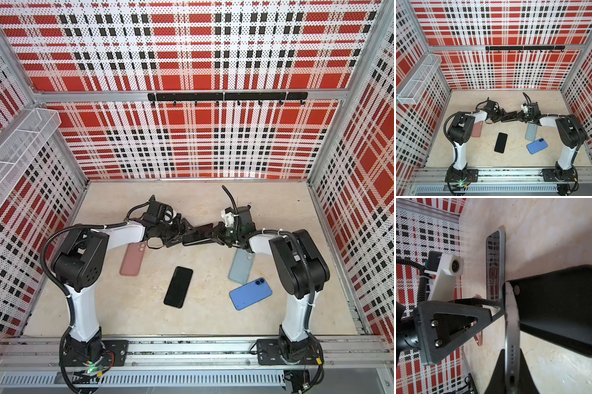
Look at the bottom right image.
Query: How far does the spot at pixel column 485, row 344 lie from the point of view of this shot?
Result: approximately 34.5 centimeters
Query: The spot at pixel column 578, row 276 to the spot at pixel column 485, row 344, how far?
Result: approximately 31.7 centimeters
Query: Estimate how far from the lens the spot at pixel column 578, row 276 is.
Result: approximately 8.6 centimeters
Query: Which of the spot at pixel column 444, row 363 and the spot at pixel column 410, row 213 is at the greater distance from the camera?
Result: the spot at pixel column 444, row 363
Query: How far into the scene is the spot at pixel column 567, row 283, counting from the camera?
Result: approximately 9.4 centimeters
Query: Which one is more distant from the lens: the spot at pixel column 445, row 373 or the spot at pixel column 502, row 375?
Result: the spot at pixel column 445, row 373
